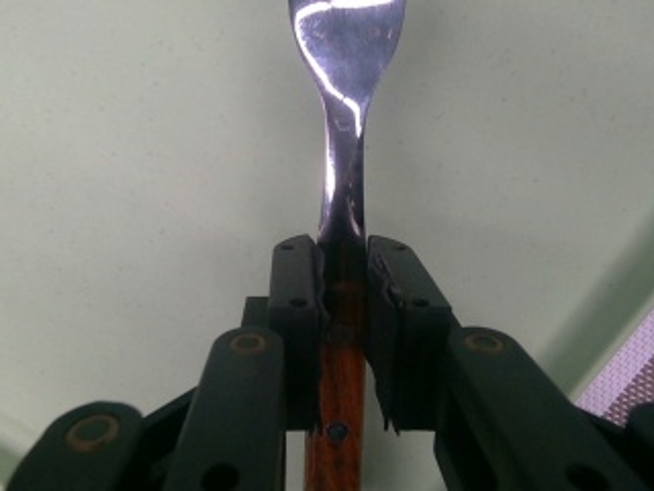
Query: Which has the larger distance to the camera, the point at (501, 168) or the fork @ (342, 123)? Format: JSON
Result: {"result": "point at (501, 168)"}
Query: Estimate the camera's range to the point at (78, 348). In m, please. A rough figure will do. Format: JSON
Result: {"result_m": 0.15}
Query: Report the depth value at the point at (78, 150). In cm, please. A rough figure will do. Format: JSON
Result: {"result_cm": 13}
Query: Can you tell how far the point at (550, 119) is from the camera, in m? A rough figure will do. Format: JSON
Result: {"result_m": 0.13}
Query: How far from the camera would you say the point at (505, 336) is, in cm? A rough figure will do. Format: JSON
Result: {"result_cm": 7}
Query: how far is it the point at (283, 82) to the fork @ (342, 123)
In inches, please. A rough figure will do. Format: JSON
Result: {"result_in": 2}
